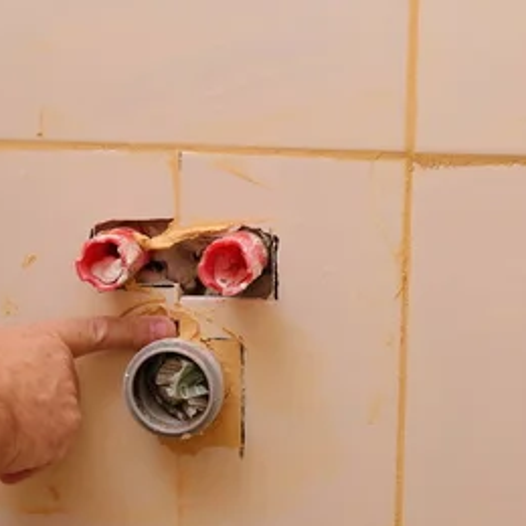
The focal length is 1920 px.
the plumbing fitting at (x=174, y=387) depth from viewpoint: 4.0 ft
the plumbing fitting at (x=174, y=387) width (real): 0.2 ft
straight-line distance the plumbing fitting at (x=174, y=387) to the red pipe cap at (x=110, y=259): 0.3 ft
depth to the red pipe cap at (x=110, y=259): 4.0 ft
